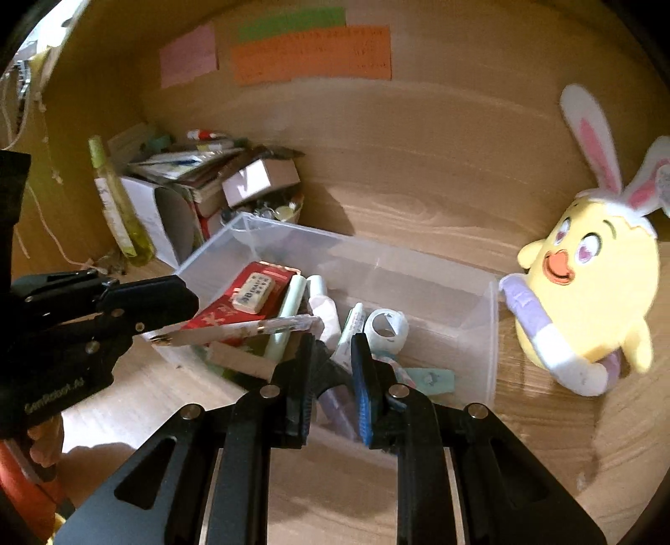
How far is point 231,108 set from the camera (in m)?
0.292

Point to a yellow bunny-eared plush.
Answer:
(586, 285)

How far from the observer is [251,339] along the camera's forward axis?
0.201 meters

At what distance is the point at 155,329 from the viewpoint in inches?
4.30

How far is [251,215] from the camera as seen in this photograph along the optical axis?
0.855 feet

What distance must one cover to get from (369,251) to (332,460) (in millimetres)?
176

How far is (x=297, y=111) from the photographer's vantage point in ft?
0.881

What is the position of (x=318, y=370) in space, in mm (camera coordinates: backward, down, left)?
(-179, 66, 8)

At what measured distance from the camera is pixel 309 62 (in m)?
0.217

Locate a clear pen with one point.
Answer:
(251, 331)

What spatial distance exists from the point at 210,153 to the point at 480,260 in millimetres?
365

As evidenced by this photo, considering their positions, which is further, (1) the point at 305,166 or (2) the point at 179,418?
(1) the point at 305,166

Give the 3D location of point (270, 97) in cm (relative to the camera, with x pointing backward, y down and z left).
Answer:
(-26.5, -23.1, 7.6)

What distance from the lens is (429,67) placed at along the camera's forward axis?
0.584 feet

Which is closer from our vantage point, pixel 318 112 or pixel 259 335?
pixel 259 335

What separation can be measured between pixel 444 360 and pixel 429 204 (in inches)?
7.03

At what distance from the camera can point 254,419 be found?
66 mm

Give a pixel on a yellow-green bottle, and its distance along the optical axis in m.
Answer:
(122,210), 0.272 m

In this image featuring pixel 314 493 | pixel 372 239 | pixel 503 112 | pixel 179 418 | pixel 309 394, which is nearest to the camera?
pixel 179 418

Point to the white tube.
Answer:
(350, 329)

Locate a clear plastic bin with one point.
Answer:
[490, 336]
